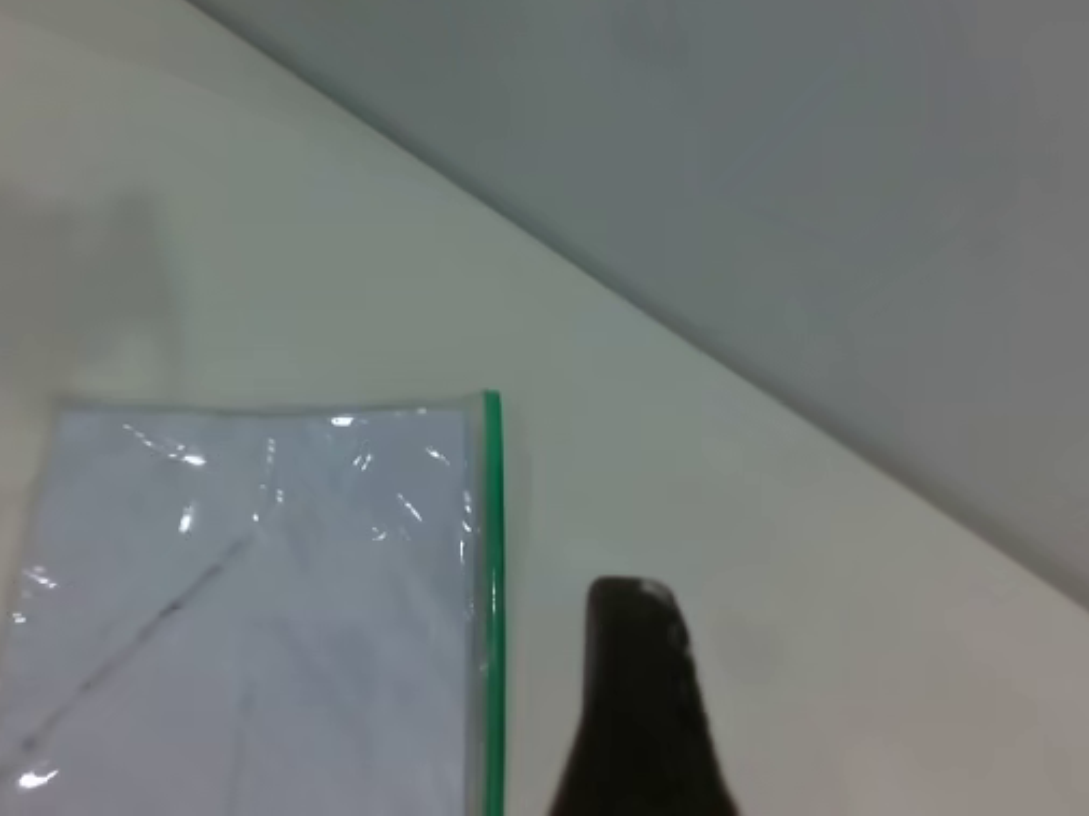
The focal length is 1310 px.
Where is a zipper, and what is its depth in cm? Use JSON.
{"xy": [491, 601], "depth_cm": 64.1}
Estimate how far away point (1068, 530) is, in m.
0.644
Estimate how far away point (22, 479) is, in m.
0.661
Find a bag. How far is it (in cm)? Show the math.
Position in the image: (257, 625)
Edges: (11, 605), (500, 605)
Apparent size = 500 - 11 = 489 px
Actual size ≈ 23.2 cm
Depth = focal length * actual size / apparent size = 1310 * 23.2 / 489 = 62.2 cm
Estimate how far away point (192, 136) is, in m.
0.815
